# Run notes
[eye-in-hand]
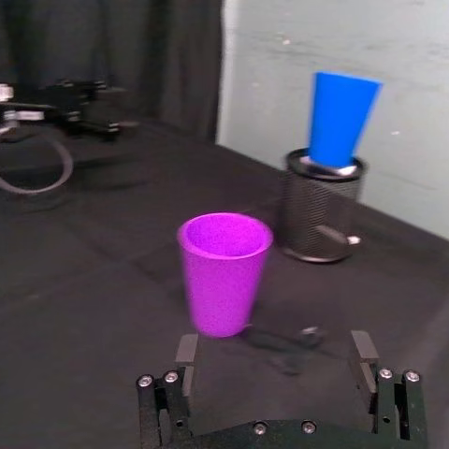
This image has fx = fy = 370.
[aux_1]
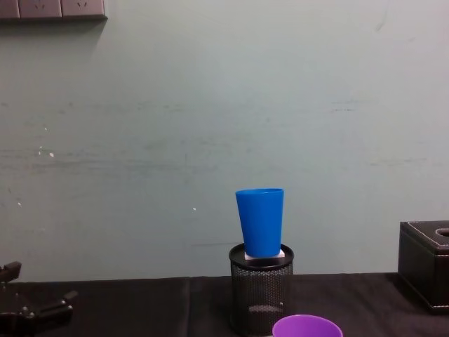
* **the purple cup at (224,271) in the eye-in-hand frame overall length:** 10 centimeters
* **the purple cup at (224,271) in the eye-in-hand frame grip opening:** 5 centimeters
